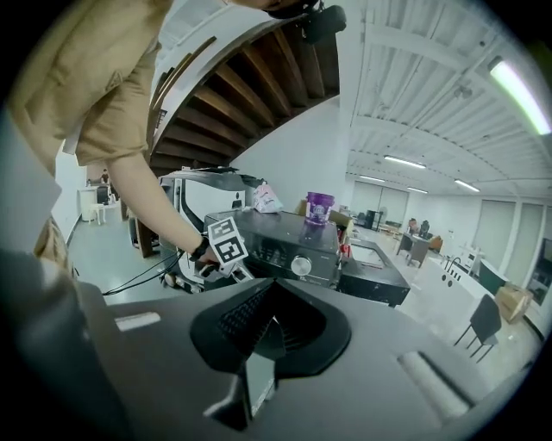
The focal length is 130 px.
**i need the depth for the machine at (276,233)
Reply in plain English.**
The machine at (276,233) sits 47.1 centimeters from the camera.

**What is the depth value of the spot at pixel (290,201)? Reply in plain English.**
The distance between the camera and the spot at pixel (290,201) comes out to 187.8 centimeters.

**Work out which of the spot at pixel (272,244) and the spot at pixel (382,278) is closer to the camera. Reply in plain English.**
Comparing the spot at pixel (272,244) with the spot at pixel (382,278), the nearer to the camera is the spot at pixel (272,244).

**What is the Euclidean distance between the machine at (276,233) and the spot at pixel (257,246)? Reply in plain English.**
The estimated distance from the spot at pixel (257,246) to the machine at (276,233) is 8.3 centimeters.

**How far is the spot at pixel (336,133) away from the spot at pixel (265,185)? Reply in plain English.**
The distance from the spot at pixel (336,133) to the spot at pixel (265,185) is 137.2 centimeters.

